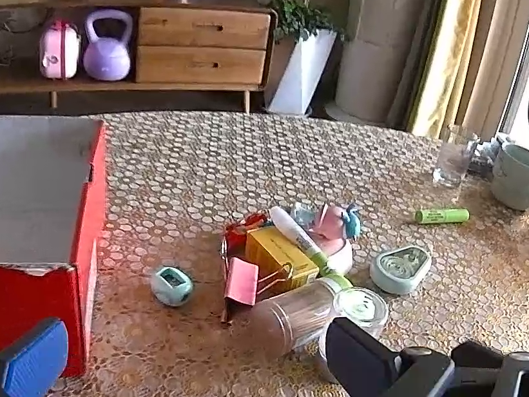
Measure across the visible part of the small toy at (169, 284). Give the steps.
Physical size ≈ 3.6 cm
Endpoints: (156, 271), (185, 300)
Size in the image = sqrt((185 - 156)^2 + (300 - 271)^2) = 41 px
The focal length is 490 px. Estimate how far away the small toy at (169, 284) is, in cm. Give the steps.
Depth = focal length * physical size / size in the image = 490 * 3.6 / 41 = 43.0 cm
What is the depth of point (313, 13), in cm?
175.9
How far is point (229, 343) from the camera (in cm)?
37.5
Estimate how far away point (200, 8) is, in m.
1.67
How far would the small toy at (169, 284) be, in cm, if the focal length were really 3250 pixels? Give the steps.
Depth = focal length * physical size / size in the image = 3250 * 3.6 / 41 = 285.4 cm
